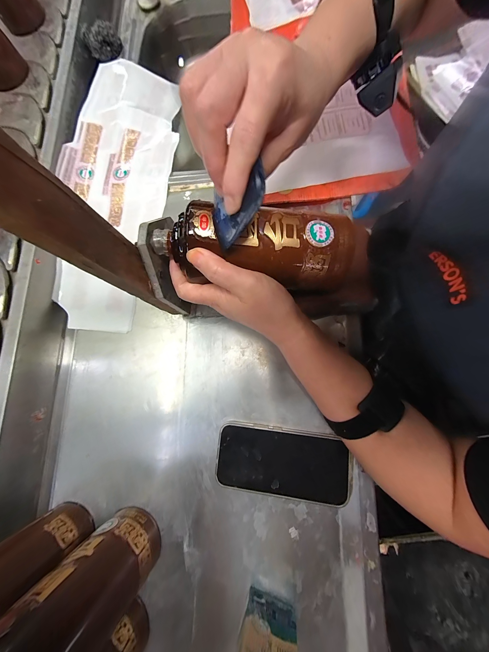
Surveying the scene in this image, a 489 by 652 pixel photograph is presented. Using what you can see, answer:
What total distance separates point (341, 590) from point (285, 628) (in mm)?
70

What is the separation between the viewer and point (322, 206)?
0.343 meters

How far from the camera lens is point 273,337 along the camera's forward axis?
224 millimetres

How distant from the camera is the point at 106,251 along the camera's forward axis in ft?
0.602

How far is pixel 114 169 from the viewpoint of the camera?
395 millimetres

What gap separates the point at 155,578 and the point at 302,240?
0.428 m

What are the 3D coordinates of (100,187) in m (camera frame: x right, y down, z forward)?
(-0.245, -0.236, 0.396)

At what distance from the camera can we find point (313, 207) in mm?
345

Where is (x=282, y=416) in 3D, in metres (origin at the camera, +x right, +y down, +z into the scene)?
(0.050, 0.117, 0.293)

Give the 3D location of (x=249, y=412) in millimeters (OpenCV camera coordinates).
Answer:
(7, 114, 299)

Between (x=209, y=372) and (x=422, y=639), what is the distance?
49.3 centimetres

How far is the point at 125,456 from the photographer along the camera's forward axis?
0.319 m

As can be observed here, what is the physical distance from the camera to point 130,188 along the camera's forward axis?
390 mm

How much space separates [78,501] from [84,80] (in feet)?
2.288

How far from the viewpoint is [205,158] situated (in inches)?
6.21

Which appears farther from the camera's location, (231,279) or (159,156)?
(159,156)

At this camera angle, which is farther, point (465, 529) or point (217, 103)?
point (465, 529)

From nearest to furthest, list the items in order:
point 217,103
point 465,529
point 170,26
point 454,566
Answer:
point 217,103
point 465,529
point 454,566
point 170,26

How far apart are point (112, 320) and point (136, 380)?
0.330 ft

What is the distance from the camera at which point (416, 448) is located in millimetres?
201

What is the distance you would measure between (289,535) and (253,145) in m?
0.385

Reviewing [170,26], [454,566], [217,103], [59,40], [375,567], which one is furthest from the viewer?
[170,26]
